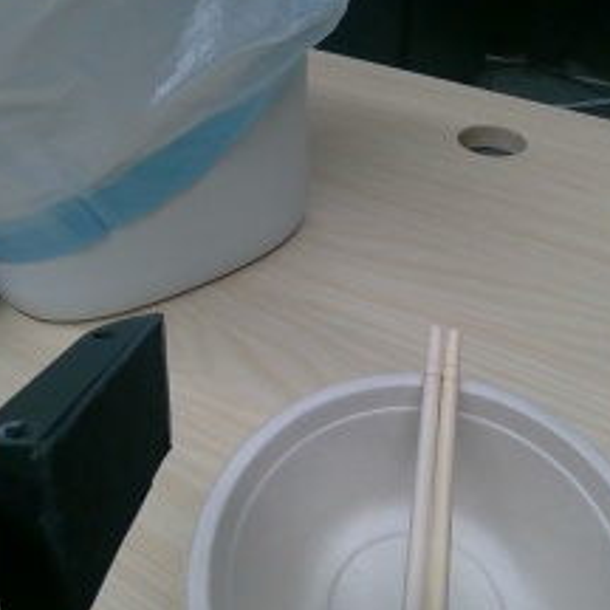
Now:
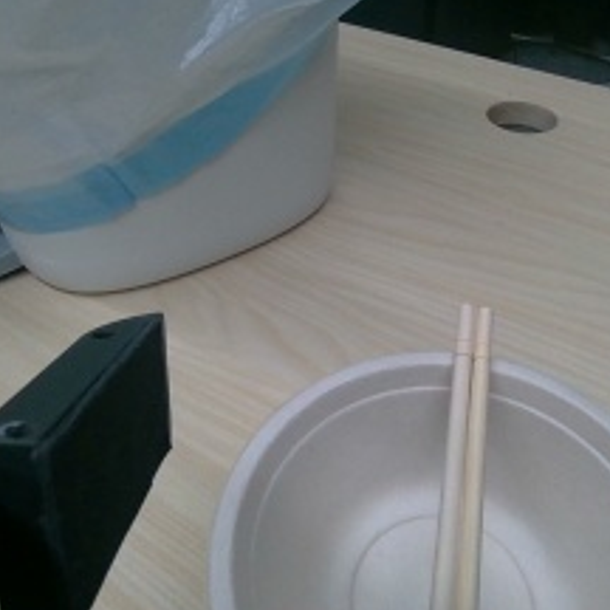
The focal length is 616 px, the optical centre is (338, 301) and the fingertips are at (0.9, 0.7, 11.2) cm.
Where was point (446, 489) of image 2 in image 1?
[416, 504]
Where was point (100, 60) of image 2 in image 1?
[72, 98]
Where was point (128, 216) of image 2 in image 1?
[102, 245]
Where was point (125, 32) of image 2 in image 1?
[96, 71]
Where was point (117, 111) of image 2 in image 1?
[89, 146]
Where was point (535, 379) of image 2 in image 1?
[503, 398]
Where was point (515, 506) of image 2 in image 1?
[486, 521]
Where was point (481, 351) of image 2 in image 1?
[450, 371]
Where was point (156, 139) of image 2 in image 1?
[128, 172]
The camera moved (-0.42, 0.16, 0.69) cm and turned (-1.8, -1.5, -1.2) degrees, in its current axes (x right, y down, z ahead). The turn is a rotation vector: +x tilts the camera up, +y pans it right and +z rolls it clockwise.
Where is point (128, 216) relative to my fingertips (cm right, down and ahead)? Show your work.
In image 1: (102, 245)
Lens distortion: small
Without the rotation = (102, 245) rotated by (1.8, 1.5, 1.2) degrees = (121, 221)
Disparity in x = 121 − 128 = -7 px, too small to triangulate
Depth ≈ 26.5 cm
Right of the camera = (x − centre x) × depth ÷ focal length = (128 − 338) × 26.5 ÷ 616 = -9.0 cm
Down from the camera = (y − centre y) × depth ÷ focal length = (216 − 301) × 26.5 ÷ 616 = -3.7 cm
Offset = (right, down, depth) − fingertips = (-9.0, -3.7, 26.5) − (0.9, 0.7, 11.2) = (-9.9, -4.4, 15.3) cm
Between the fingers? no
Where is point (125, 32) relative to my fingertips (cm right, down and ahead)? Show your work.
In image 1: (96, 71)
Lens distortion: small
Without the rotation = (96, 71) rotated by (1.8, 1.5, 1.2) degrees = (117, 46)
Disparity in y = 46 − 32 = 14 px
Pixels from centre = 46 − 301 = -255 px
Depth = (focal length × move down − pixels from centre × move ahead) ÷ disparity = (616 × 0.16 − (-255) × 0.69) ÷ 14 = (98.56 − (-175.95)) ÷ 14 = 274.51 ÷ 14 = 19.6 cm
Right of the camera = (x − centre x) × depth ÷ focal length = (125 − 338) × 19.6 ÷ 616 = -6.8 cm
Down from the camera = (y − centre y) × depth ÷ focal length = (32 − 301) × 19.6 ÷ 616 = -8.6 cm
Offset = (right, down, depth) − fingertips = (-6.8, -8.6, 19.6) − (0.9, 0.7, 11.2) = (-7.7, -9.3, 8.4) cm
Between the fingers? no
